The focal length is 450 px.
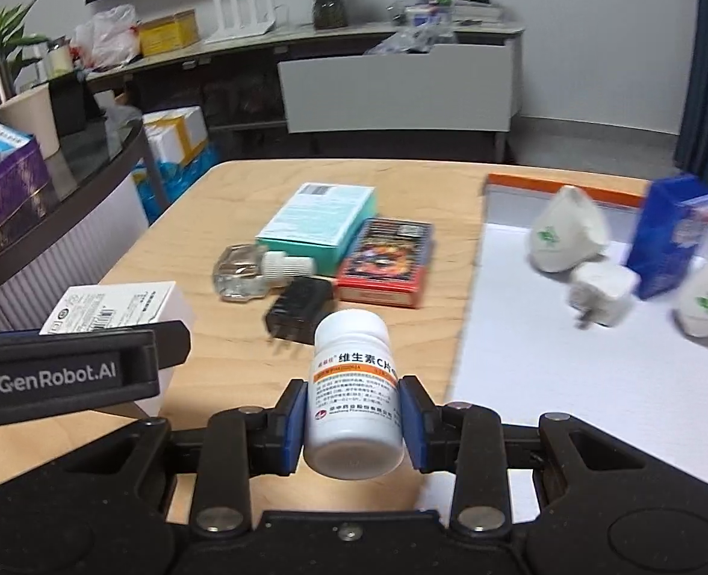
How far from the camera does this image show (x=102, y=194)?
1.523 feet

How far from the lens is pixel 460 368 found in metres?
0.271

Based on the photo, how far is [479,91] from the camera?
104.1cm

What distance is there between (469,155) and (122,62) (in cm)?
122.2

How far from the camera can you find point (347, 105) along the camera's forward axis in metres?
1.128

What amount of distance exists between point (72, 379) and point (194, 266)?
0.304 meters

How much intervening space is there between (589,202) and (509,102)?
2.880 feet

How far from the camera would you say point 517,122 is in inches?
60.29

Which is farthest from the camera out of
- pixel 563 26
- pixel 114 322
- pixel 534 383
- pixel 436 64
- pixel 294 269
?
pixel 563 26

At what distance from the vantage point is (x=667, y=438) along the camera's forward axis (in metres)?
0.205

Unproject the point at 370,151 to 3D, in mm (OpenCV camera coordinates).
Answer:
(56, -452, 1450)

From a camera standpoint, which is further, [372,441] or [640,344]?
[640,344]

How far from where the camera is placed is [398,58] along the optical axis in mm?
1018

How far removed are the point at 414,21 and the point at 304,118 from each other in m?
0.422

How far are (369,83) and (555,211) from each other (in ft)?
3.000

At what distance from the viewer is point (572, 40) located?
4.121 ft

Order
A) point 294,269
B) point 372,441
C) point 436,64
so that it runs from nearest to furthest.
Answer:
point 372,441 < point 294,269 < point 436,64

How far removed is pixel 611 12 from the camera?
113.9cm

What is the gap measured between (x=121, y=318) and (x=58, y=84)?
2.161 feet

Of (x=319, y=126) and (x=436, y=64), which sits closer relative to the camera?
(x=436, y=64)

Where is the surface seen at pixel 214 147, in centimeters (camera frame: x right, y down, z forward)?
(-44.7, -44.8, 134.1)

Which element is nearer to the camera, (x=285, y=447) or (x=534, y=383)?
(x=285, y=447)

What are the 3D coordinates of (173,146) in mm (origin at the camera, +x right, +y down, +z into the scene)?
(-506, -393, 1144)
